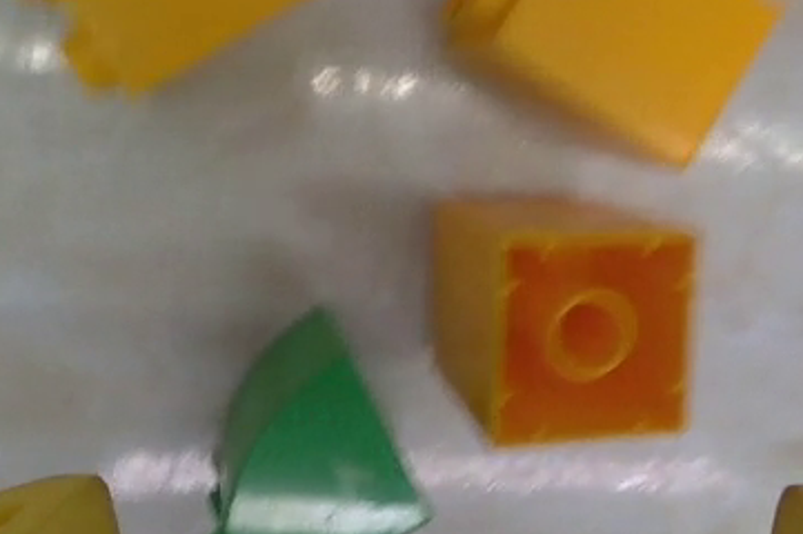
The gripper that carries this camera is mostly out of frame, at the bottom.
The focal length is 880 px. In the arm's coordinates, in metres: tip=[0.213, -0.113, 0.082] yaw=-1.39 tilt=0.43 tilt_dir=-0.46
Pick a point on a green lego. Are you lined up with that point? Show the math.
Green lego: at (308, 461)
Spot straight below the gripper: (365, 389)
Gap right in the image ≈ -0.009 m
Gap up in the image ≈ -0.012 m
Image right, in the arm's axes = (cos(yaw), sin(yaw)) = (cos(-1.39), sin(-1.39)) = (0.180, -0.984)
Image up, in the arm's axes = (-sin(yaw), cos(yaw)) = (0.984, 0.180)
Move = gap right × image right + gap up × image up = -0.009 × (0.180, -0.984) + (-0.012) × (0.984, 0.180) = (-0.013, 0.007) m
Target = tip + move = (0.213, -0.113) + (-0.013, 0.007) = (0.200, -0.106) m
Length of the move = √((-0.013)² + 0.007²) = 0.015 m
Lined up (within 0.02 m)? 0.015 < 0.02, so yes
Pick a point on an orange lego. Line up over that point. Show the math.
Orange lego: at (568, 321)
Spot straight below the gripper: (365, 389)
Gap right in the image ≈ 0.030 m
Gap up in the image ≈ 0.011 m
Image right, in the arm's axes = (cos(yaw), sin(yaw)) = (cos(-1.39), sin(-1.39)) = (0.180, -0.984)
Image up, in the arm's axes = (-sin(yaw), cos(yaw)) = (0.984, 0.180)
Move = gap right × image right + gap up × image up = 0.030 × (0.180, -0.984) + 0.011 × (0.984, 0.180) = (0.016, -0.028) m
Target = tip + move = (0.213, -0.113) + (0.016, -0.028) = (0.229, -0.141) m
Length of the move = √(0.016² + (-0.028)²) = 0.032 m
Lined up to begin with (within 0.02 m)? 0.032 ≥ 0.02, so no
